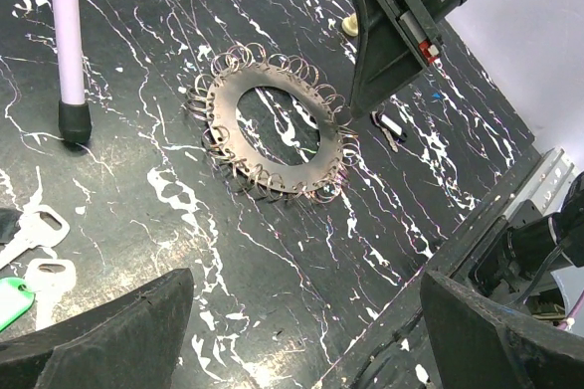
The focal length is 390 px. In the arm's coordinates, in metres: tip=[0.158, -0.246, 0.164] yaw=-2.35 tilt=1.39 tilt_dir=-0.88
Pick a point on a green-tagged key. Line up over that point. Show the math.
Green-tagged key: at (16, 296)
Spot straight below the gripper: (199, 347)
Gap right in the image ~ -0.108 m
Gap up in the image ~ 0.016 m
Image right, in the arm's axes = (cos(yaw), sin(yaw)) = (cos(-2.35), sin(-2.35)) = (-0.703, -0.711)
Image up, in the arm's axes = (-sin(yaw), cos(yaw)) = (0.711, -0.703)
Move = gap right * image right + gap up * image up = -0.108 * (-0.703, -0.711) + 0.016 * (0.711, -0.703) = (0.087, 0.066) m
New position = tip + move = (0.158, -0.246) + (0.087, 0.066) = (0.245, -0.180) m
Distance to move = sqrt(0.087**2 + 0.066**2) = 0.109 m
Already lined up (within 0.02 m)? 0.109 >= 0.02, so no
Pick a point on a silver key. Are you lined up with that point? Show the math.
Silver key: at (34, 234)
Spot straight below the gripper: (199, 347)
Gap right in the image ~ -0.111 m
Gap up in the image ~ 0.054 m
Image right, in the arm's axes = (cos(yaw), sin(yaw)) = (cos(-2.35), sin(-2.35)) = (-0.703, -0.711)
Image up, in the arm's axes = (-sin(yaw), cos(yaw)) = (0.711, -0.703)
Move = gap right * image right + gap up * image up = -0.111 * (-0.703, -0.711) + 0.054 * (0.711, -0.703) = (0.116, 0.041) m
New position = tip + move = (0.158, -0.246) + (0.116, 0.041) = (0.274, -0.205) m
Distance to move = sqrt(0.116**2 + 0.041**2) = 0.123 m
Lined up (within 0.02 m)? 0.123 >= 0.02, so no
